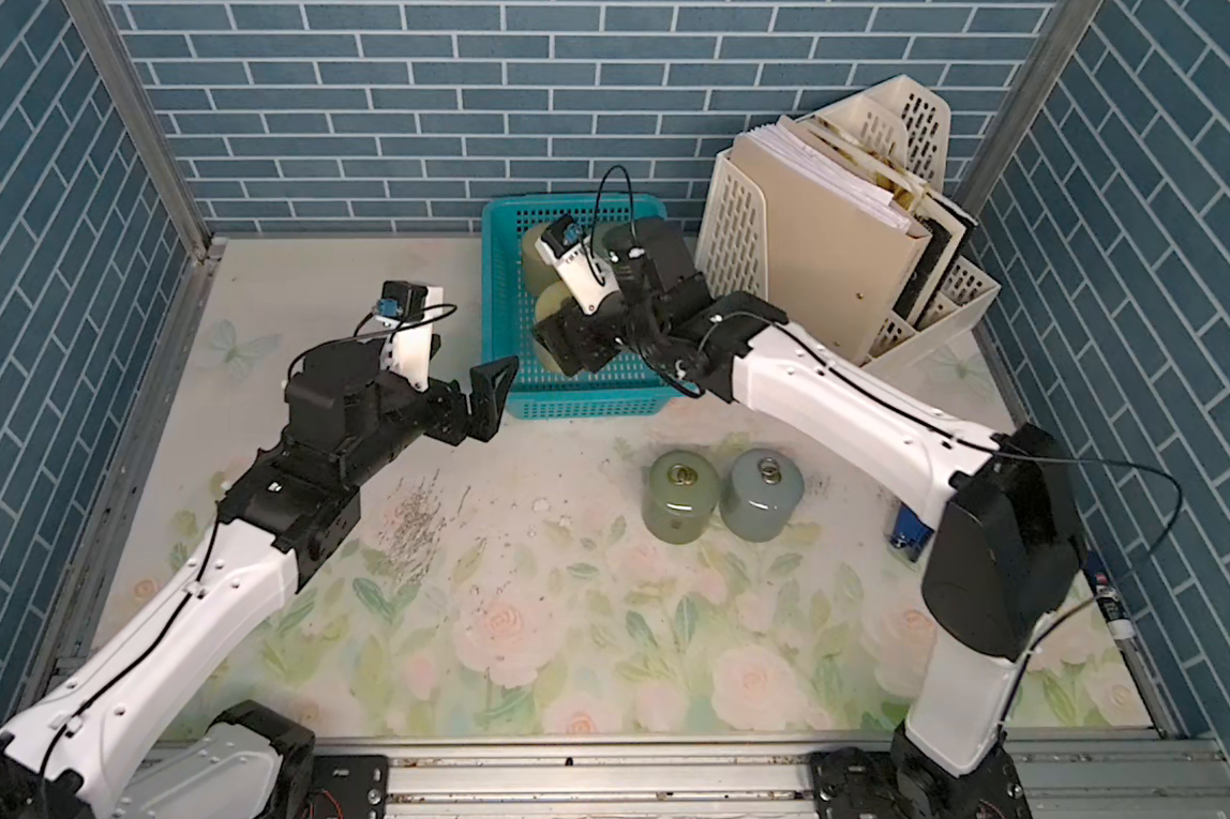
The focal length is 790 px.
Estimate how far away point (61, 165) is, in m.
0.93
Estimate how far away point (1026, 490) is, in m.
0.52
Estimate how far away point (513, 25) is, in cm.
99.8
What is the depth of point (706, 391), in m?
0.64
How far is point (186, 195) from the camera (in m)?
1.20
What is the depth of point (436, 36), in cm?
101.3
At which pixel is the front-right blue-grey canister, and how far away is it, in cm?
(764, 484), 87.5 cm
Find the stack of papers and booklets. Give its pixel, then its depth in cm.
(836, 164), 88.6 cm
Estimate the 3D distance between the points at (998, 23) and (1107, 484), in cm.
58.3
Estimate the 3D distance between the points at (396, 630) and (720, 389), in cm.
47.8
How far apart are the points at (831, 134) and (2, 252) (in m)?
0.95
